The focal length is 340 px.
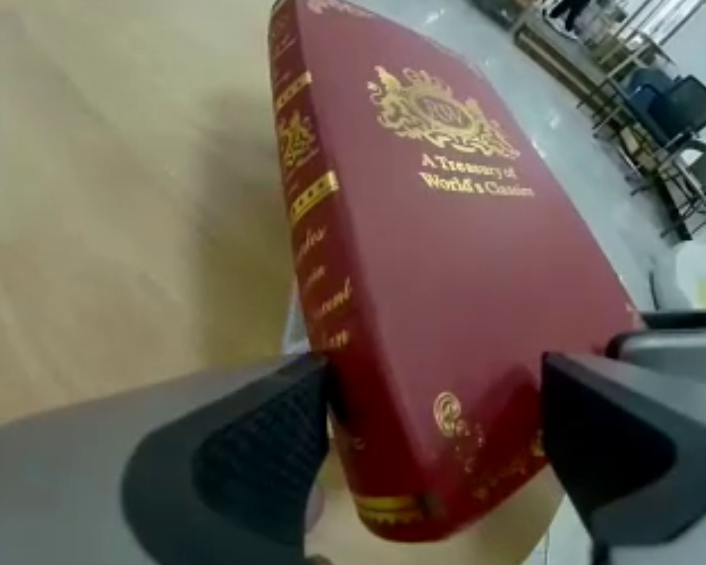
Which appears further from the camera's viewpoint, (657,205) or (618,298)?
(657,205)

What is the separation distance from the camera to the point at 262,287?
0.208 metres

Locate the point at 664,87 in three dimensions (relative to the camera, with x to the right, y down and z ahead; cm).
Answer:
(246.0, -146.7, 170.3)

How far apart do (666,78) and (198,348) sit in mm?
3456

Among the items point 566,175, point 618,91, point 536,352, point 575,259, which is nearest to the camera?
point 536,352

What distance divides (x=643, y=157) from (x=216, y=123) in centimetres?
329.2

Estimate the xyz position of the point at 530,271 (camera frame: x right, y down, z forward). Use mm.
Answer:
(62, -2, 112)

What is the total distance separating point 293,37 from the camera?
11.7 centimetres

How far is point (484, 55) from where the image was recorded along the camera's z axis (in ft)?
6.121

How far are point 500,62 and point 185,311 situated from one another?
262.5 cm

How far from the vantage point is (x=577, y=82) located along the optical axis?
2479mm

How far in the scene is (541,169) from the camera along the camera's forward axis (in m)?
0.139

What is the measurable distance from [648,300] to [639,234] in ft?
1.892

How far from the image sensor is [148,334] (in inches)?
6.83

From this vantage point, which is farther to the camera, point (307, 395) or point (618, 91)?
point (618, 91)

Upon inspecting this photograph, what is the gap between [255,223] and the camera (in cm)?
22.2

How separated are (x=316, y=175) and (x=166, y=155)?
0.544 feet

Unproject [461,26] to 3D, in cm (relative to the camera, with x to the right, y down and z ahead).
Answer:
(74.9, -191.1, 199.9)

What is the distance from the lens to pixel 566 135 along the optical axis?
179.3 centimetres

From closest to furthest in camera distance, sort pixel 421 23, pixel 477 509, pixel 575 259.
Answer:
pixel 477 509
pixel 575 259
pixel 421 23

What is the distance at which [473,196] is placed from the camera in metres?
0.116

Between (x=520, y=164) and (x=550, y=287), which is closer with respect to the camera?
(x=550, y=287)

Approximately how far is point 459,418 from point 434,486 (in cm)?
1.8
